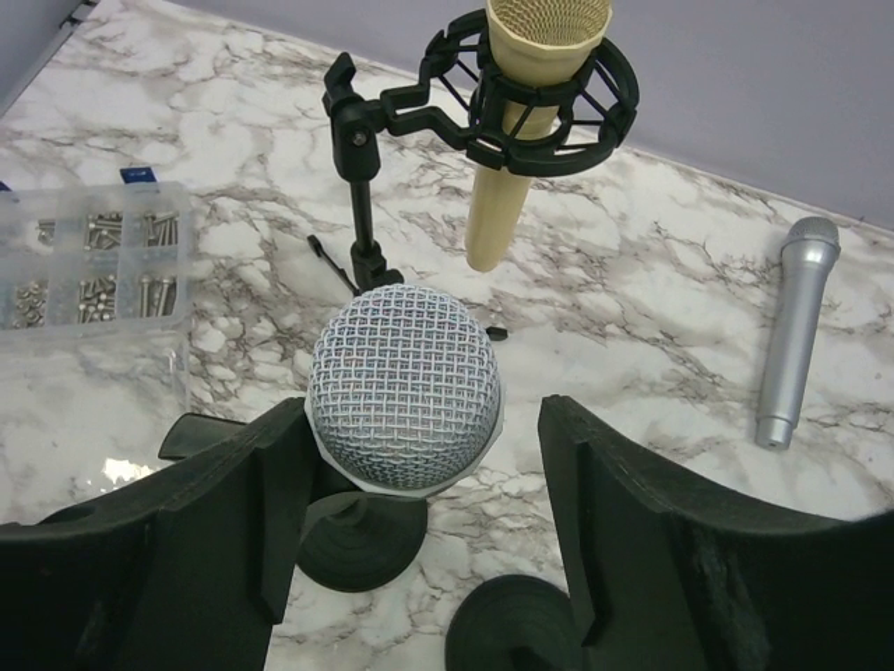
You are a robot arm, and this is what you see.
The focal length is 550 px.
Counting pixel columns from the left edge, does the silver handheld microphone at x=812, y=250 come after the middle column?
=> yes
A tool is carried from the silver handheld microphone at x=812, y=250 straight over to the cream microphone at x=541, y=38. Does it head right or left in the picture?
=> left
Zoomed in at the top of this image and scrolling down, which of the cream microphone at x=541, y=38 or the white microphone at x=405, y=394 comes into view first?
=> the cream microphone
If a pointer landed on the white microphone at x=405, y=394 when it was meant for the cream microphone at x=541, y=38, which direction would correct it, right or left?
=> right
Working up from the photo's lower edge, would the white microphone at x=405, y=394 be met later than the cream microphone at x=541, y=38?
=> no
